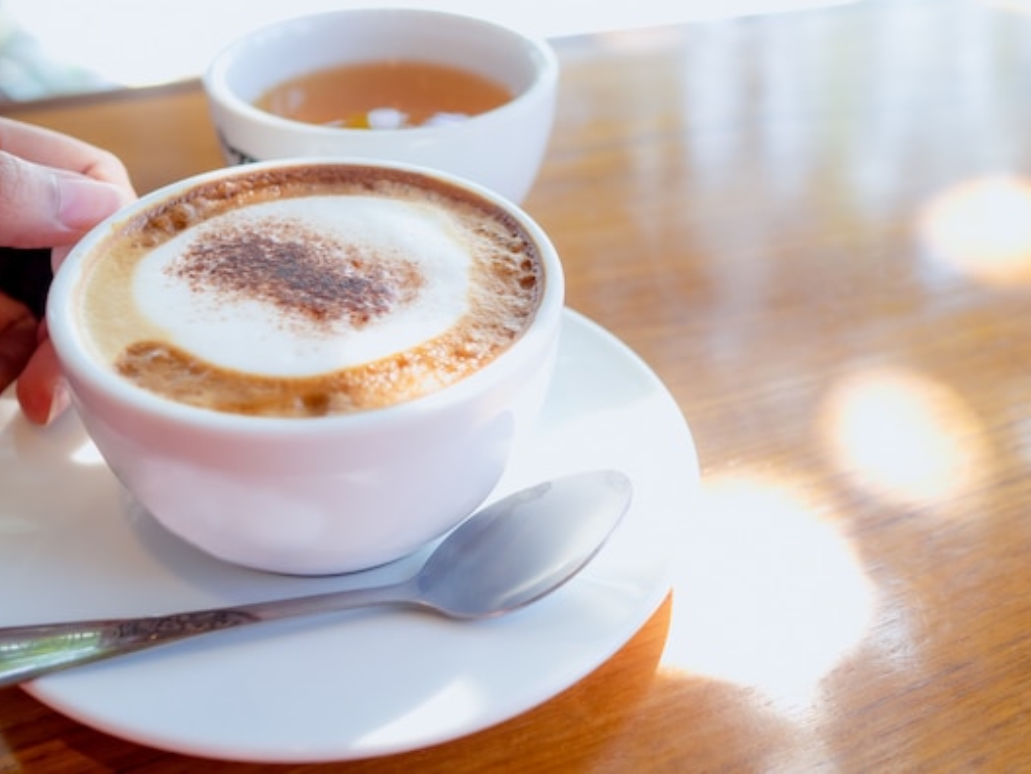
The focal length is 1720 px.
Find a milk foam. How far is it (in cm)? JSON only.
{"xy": [300, 334], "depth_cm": 34.5}
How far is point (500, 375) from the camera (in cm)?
33.2
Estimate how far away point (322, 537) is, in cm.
33.6
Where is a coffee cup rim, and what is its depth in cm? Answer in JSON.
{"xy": [304, 424], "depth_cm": 31.6}
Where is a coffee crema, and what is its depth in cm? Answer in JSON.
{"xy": [308, 290], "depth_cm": 35.8}
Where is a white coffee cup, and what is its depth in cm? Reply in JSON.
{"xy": [322, 455], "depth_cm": 31.8}
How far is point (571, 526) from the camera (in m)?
0.355
